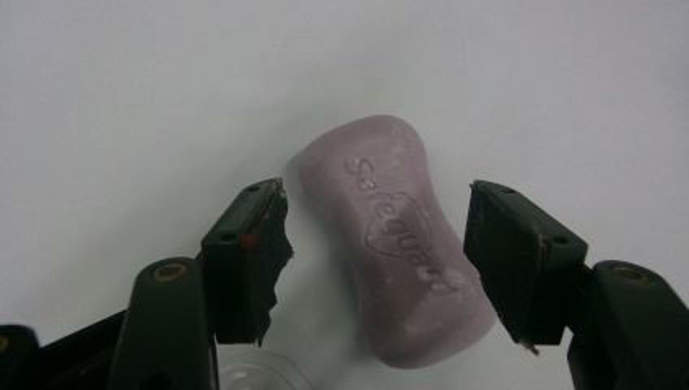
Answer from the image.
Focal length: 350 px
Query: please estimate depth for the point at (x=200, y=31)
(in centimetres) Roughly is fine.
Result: 18 centimetres.
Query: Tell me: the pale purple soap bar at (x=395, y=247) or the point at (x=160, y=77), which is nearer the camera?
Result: The pale purple soap bar at (x=395, y=247).
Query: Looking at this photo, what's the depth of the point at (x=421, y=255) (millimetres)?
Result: 119 millimetres.
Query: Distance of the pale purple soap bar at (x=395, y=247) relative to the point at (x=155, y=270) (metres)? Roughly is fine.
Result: 0.07 metres.
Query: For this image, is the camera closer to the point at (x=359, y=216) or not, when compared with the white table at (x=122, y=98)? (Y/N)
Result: Y.
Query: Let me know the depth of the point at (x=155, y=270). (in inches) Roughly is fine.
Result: 3 inches.
